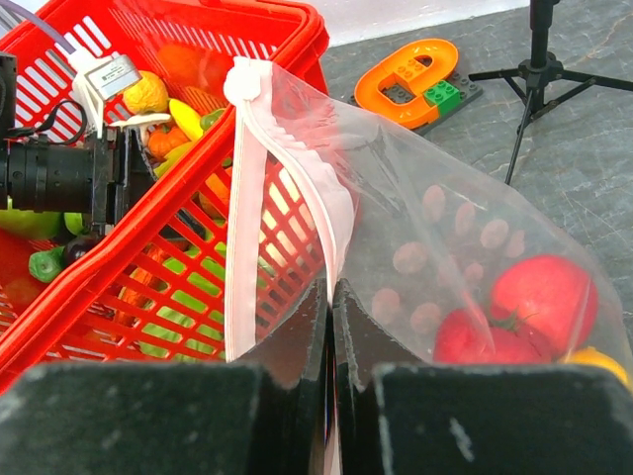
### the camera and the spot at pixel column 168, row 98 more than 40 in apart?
No

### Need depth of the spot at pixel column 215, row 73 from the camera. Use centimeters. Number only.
47.1

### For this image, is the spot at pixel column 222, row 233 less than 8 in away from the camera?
No

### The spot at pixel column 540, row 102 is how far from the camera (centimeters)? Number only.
44.2

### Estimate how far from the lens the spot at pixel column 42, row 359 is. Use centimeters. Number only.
25.1

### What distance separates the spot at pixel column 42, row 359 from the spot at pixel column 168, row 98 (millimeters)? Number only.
453

